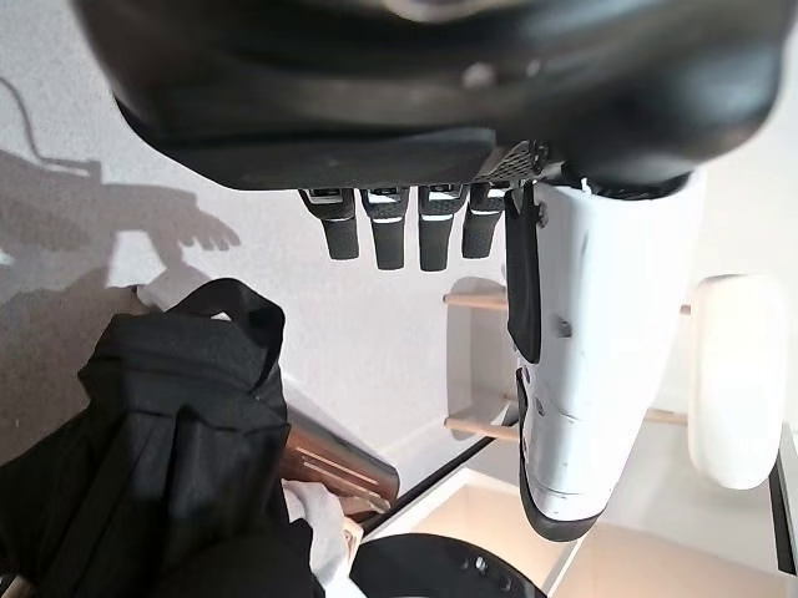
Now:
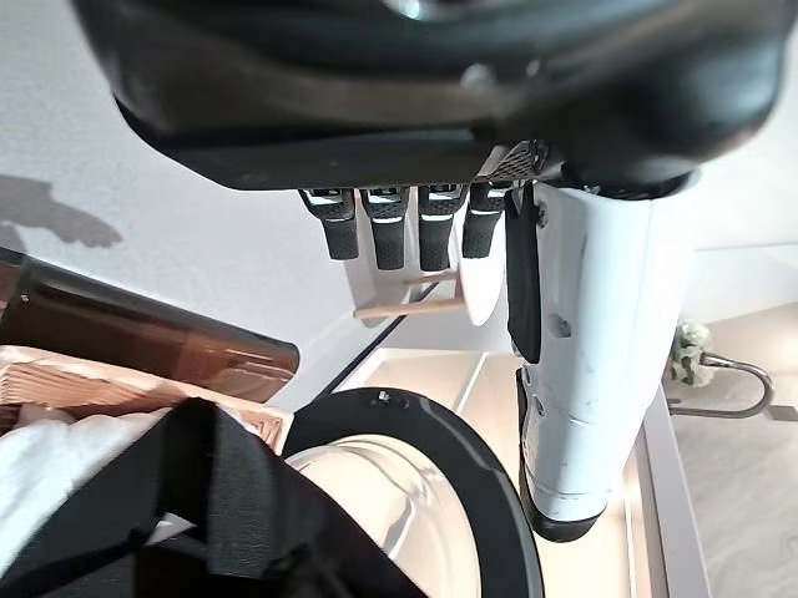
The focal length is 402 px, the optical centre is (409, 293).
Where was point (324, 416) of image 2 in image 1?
[408, 563]
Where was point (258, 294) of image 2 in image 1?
[361, 384]
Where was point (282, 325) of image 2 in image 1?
[375, 419]
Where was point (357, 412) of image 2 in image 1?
[445, 574]
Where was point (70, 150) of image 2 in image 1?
[250, 232]
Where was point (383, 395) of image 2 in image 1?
[479, 563]
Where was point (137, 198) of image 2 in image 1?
[288, 279]
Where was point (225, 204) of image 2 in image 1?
[355, 294]
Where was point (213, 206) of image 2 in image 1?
[346, 294]
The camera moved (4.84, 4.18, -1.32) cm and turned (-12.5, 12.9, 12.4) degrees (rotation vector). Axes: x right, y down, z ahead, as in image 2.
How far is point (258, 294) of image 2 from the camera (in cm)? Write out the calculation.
Same point in image 1: (361, 384)
Lens distortion: small
Without the rotation = (361, 384) rotated by (12.5, -12.9, -12.4) degrees = (280, 316)
Shift in x = 280 - 258 = 22 px
Pixels from centre = 280 - 409 = -129 px
Depth = (focal length · move right - pixels from centre · move ahead) / shift = (402 · 4.84 - (-129) · (-1.32)) / 22 = (1945.68 - 170.28) / 22 = 1775.4 / 22 = 80.7 cm
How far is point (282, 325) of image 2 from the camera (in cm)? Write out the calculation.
Same point in image 1: (375, 419)
Lens distortion: small
Without the rotation = (375, 419) rotated by (12.5, -12.9, -12.4) degrees = (303, 345)
Shift in x = 303 - 282 = 21 px
Pixels from centre = 303 - 409 = -106 px
Depth = (focal length · move right - pixels from centre · move ahead) / shift = (402 · 4.84 - (-106) · (-1.32)) / 21 = (1945.68 - 139.92) / 21 = 1805.76 / 21 = 86.0 cm
